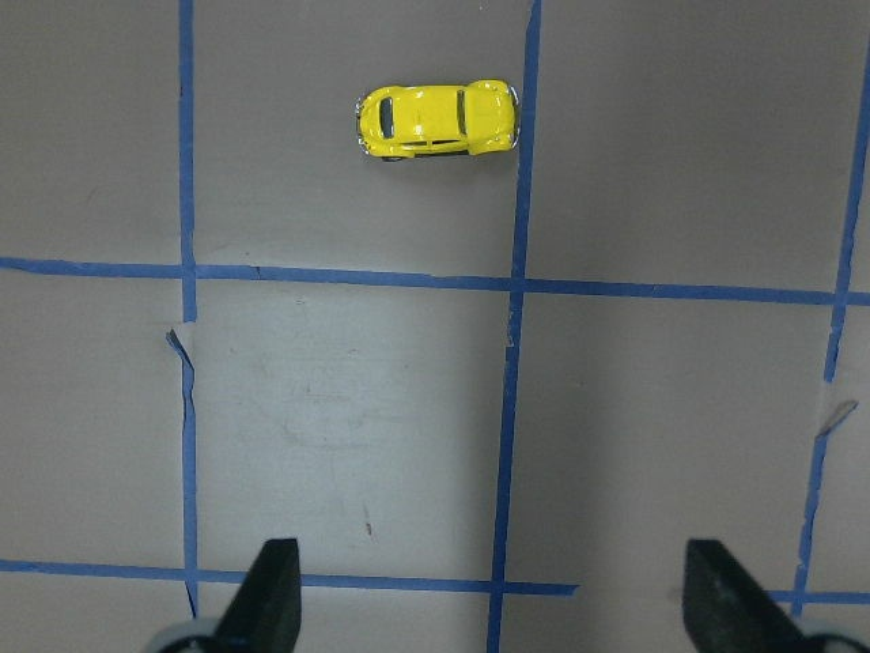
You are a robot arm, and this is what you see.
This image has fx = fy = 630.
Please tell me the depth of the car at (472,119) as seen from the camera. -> 0.419 metres.
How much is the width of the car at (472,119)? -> 0.045 metres.
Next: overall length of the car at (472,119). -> 0.112 metres.
